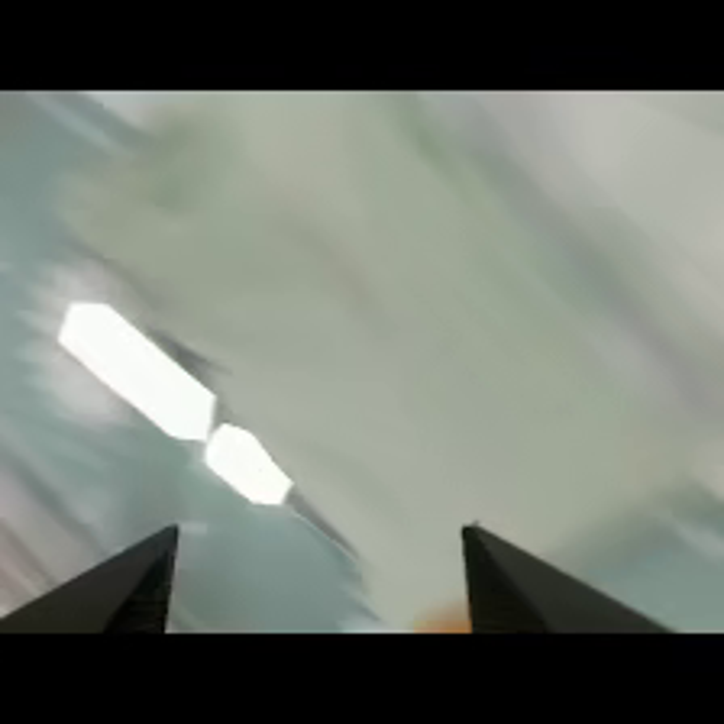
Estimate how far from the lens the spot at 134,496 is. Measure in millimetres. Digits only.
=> 518
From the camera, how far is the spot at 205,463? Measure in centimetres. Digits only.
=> 47.4
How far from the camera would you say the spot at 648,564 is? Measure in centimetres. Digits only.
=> 33.2
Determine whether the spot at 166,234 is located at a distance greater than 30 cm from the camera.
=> Yes
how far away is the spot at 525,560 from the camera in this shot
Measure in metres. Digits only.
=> 0.169
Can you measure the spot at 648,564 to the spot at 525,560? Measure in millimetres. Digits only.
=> 195
